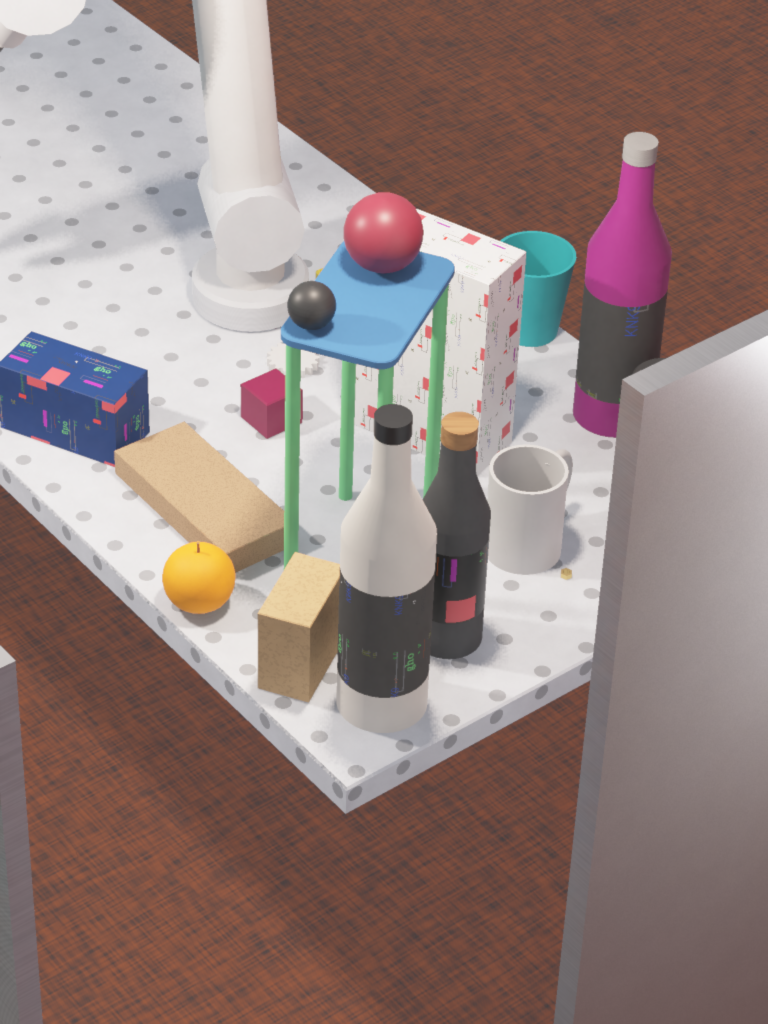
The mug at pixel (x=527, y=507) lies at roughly eight feet from the camera.
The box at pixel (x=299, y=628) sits seven feet from the camera.
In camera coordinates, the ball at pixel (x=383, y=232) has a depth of seven feet.
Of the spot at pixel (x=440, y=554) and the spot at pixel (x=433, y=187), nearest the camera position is the spot at pixel (x=440, y=554).
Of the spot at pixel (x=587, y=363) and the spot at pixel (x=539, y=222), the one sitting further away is the spot at pixel (x=539, y=222).
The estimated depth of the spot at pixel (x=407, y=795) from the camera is eleven feet.
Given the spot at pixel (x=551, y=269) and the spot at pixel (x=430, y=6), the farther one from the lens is the spot at pixel (x=430, y=6).
